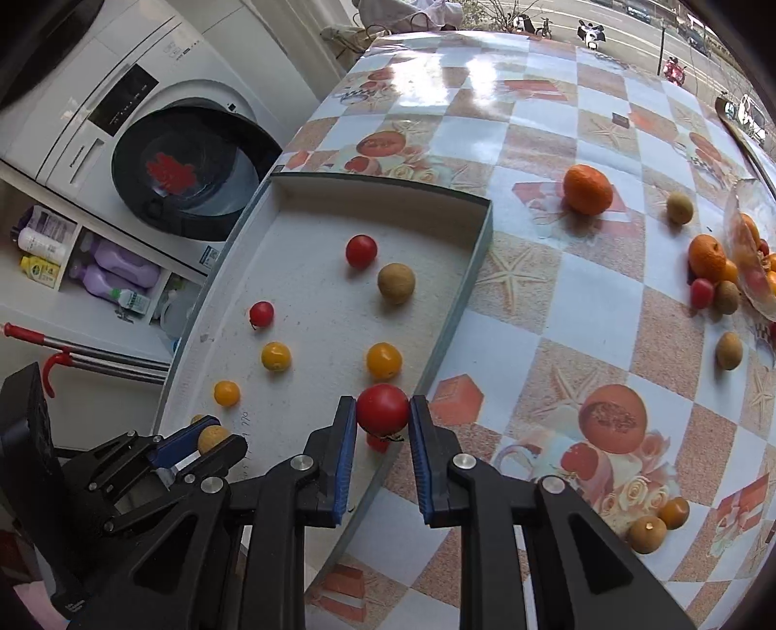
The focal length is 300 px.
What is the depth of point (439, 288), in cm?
19.2
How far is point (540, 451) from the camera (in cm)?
14.7
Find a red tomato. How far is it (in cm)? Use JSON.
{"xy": [382, 408], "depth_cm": 11.2}
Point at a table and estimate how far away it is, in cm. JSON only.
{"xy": [573, 310], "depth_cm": 15.9}
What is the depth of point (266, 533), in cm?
5.1
